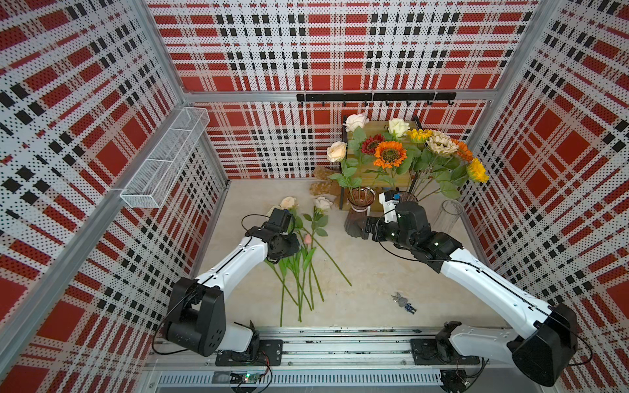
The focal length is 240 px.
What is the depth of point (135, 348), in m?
0.699
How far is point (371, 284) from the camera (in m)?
0.897
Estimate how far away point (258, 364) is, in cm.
72.8
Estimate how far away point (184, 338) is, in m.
0.428
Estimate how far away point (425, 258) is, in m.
0.535
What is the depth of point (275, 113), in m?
0.998
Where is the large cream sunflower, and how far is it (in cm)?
(440, 142), 75.6 cm
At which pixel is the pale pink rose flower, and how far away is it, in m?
(356, 122), 0.796 m
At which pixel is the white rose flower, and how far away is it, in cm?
(398, 127), 80.1 cm
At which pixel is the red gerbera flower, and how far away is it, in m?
(368, 144), 0.790 m
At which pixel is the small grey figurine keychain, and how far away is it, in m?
(402, 301), 0.835 m
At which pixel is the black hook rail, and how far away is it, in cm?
(318, 97), 90.2 cm
